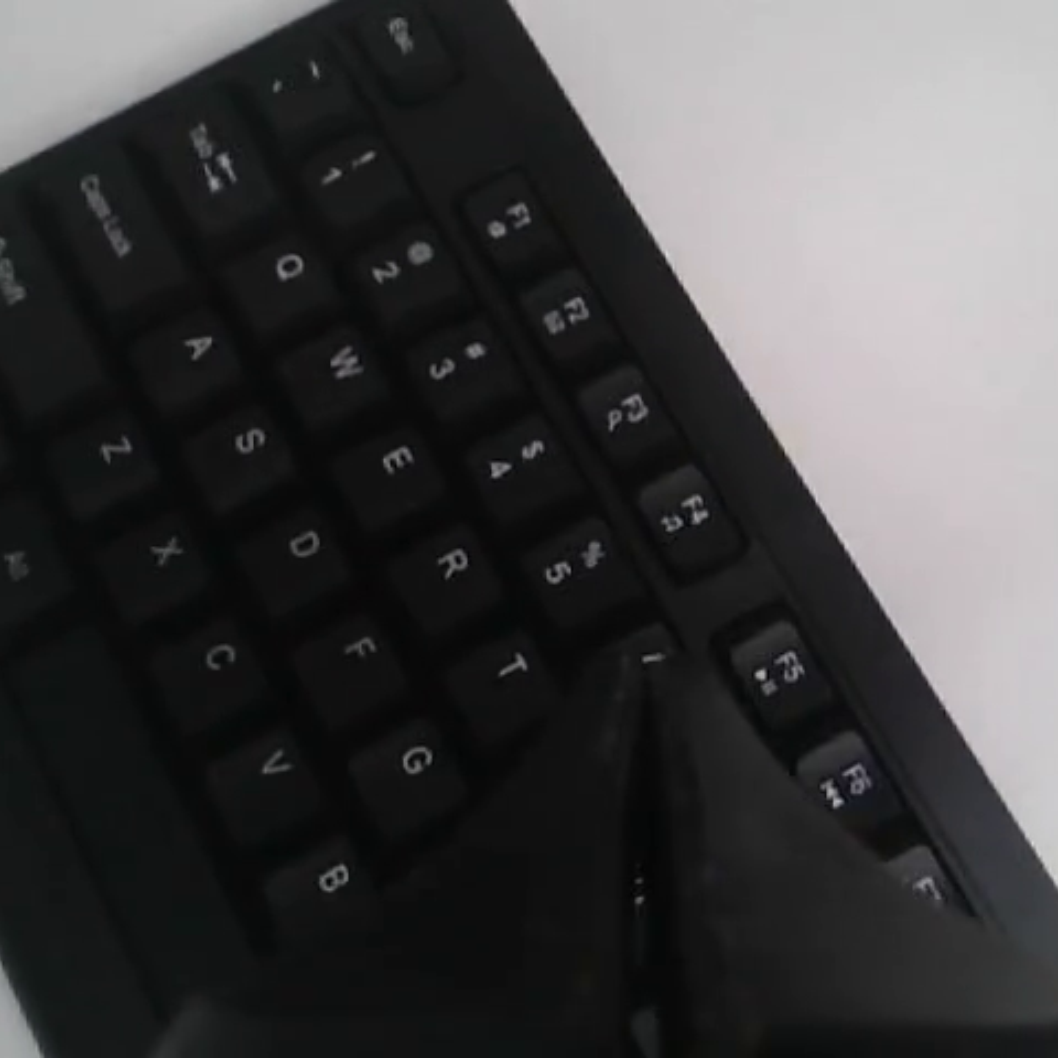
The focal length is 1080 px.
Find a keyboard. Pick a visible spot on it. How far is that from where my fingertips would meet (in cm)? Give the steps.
Where the fingertips would meet: at (643, 790), depth ≈ 12.0 cm
Keyboard: at (338, 419), depth ≈ 17.3 cm
Ahead = object depth - fingertip depth = 17.3 - 12.0 = 5.3 cm
Right of the fingertips ≈ -4.8 cm
Down from the fingertips ≈ -4.4 cm
Total distance = √(ahead² + right² + down²) = √(5.3² + (-4.8)² + (-4.4)²) = 8.4 cm
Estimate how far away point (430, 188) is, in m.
0.182
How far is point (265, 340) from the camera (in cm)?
17.7
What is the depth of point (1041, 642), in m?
0.188
